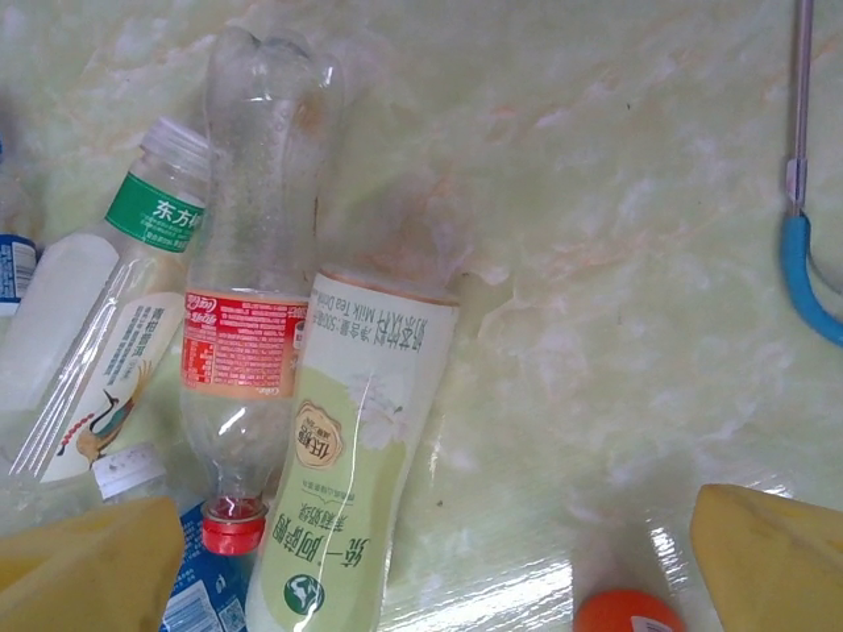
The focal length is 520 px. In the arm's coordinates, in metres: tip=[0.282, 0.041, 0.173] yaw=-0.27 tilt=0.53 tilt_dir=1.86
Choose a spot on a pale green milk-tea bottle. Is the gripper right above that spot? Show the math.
Pale green milk-tea bottle: at (349, 461)
Going straight down, the gripper lands at: (533, 392)
Offset right in the image ≈ -0.068 m
Offset up in the image ≈ -0.021 m
Image right, in the arm's axes = (cos(yaw), sin(yaw)) = (cos(-0.27), sin(-0.27)) = (0.964, -0.267)
Image up, in the arm's axes = (-sin(yaw), cos(yaw)) = (0.267, 0.964)
Move = offset right × image right + offset up × image up = -0.068 × (0.964, -0.267) + (-0.021) × (0.267, 0.964) = (-0.071, -0.002) m
New position = tip + move = (0.282, 0.041) + (-0.071, -0.002) = (0.211, 0.039) m
Length of the move = √((-0.071)² + (-0.002)²) = 0.071 m
Lined up (within 0.02 m)? 0.071 ≥ 0.02, so no
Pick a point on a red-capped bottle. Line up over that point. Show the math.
Red-capped bottle: at (250, 303)
Going straight down, the gripper lands at: (533, 392)
Offset right in the image ≈ -0.112 m
Offset up in the image ≈ 0.046 m
Image right, in the arm's axes = (cos(yaw), sin(yaw)) = (cos(-0.27), sin(-0.27)) = (0.964, -0.267)
Image up, in the arm's axes = (-sin(yaw), cos(yaw)) = (0.267, 0.964)
Move = offset right × image right + offset up × image up = -0.112 × (0.964, -0.267) + 0.046 × (0.267, 0.964) = (-0.096, 0.074) m
New position = tip + move = (0.282, 0.041) + (-0.096, 0.074) = (0.186, 0.115) m
Length of the move = √((-0.096)² + 0.074²) = 0.121 m
Lined up already (within 0.02 m)? 0.121 ≥ 0.02, so no
